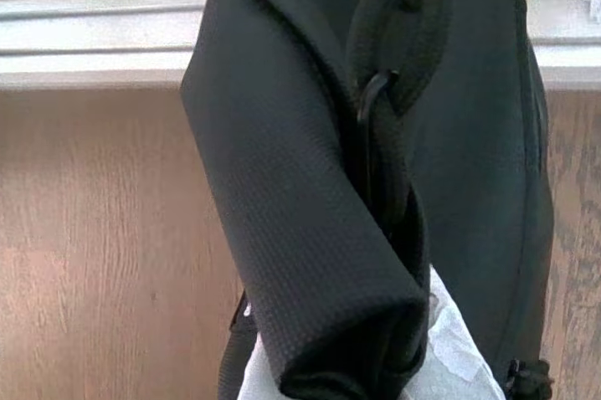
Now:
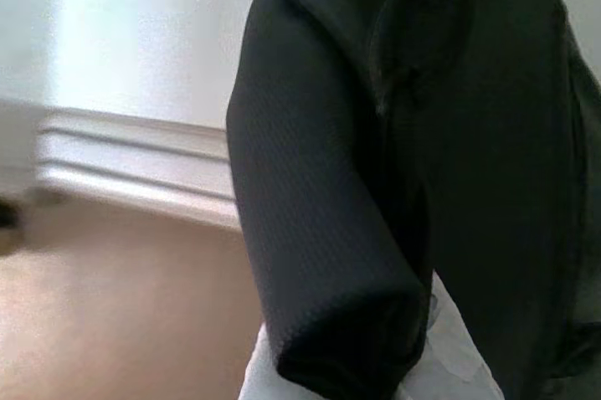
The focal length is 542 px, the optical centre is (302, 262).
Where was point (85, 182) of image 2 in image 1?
out of view
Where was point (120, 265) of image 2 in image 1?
[44, 162]
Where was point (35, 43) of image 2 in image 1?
out of view
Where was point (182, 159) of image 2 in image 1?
[94, 22]
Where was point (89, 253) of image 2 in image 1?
[9, 156]
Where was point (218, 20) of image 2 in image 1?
out of view
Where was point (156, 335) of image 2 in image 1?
[92, 225]
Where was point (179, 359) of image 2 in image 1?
[120, 243]
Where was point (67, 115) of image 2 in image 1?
out of view
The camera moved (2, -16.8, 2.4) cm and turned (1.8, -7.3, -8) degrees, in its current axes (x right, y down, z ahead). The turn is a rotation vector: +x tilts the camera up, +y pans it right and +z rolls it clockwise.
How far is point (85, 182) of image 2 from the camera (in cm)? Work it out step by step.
In image 1: out of view, so can't triangulate
Depth ≈ 71.9 cm
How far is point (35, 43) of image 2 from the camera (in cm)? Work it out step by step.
In image 1: out of view, so can't triangulate
Depth ≈ 66.8 cm
